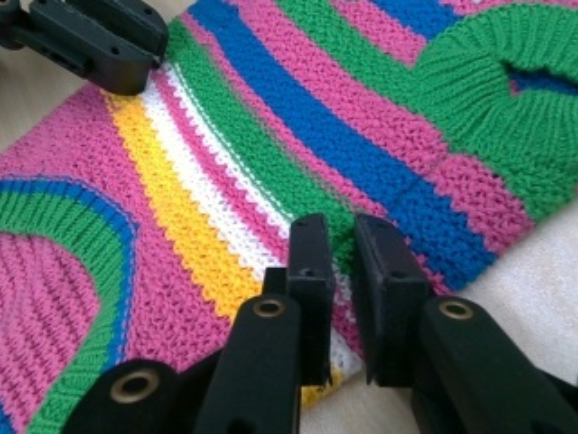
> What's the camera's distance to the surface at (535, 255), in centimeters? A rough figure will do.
10
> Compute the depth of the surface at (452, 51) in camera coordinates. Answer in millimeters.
103
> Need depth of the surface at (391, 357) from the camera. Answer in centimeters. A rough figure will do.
7
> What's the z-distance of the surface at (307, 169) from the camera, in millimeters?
105
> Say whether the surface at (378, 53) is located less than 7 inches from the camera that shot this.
Yes.
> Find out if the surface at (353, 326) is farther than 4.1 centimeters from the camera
Yes.
